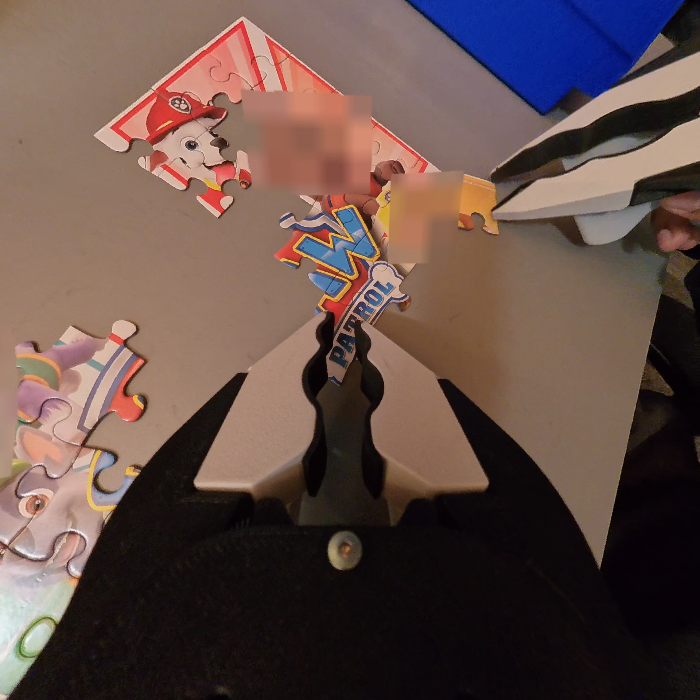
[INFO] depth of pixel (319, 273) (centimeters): 15.8
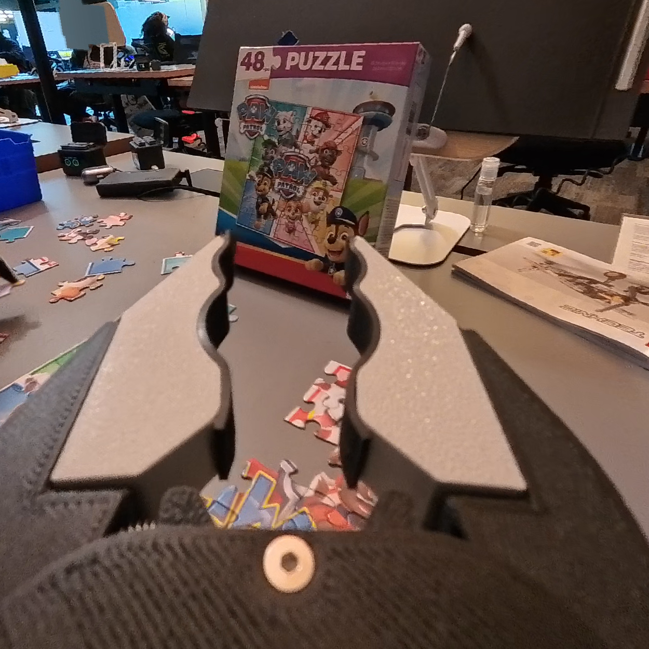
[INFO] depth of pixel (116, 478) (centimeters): 6.3
